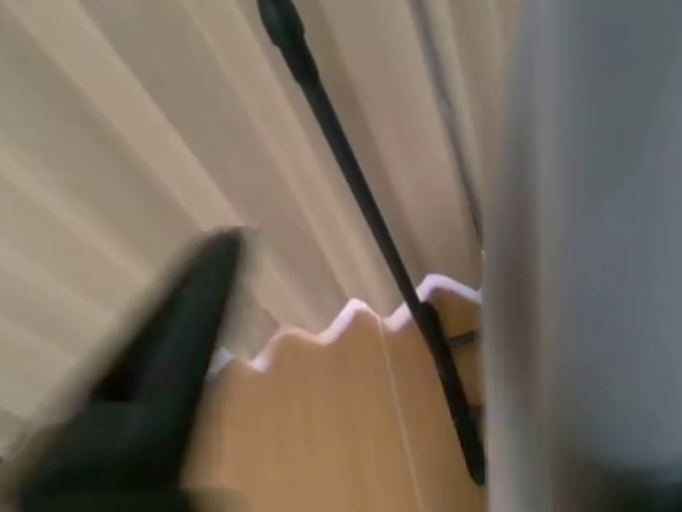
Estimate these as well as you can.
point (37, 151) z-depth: 82 centimeters.
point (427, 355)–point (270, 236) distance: 43 centimeters.
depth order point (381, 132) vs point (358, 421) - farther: Point (358, 421).
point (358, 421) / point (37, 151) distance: 78 centimeters.
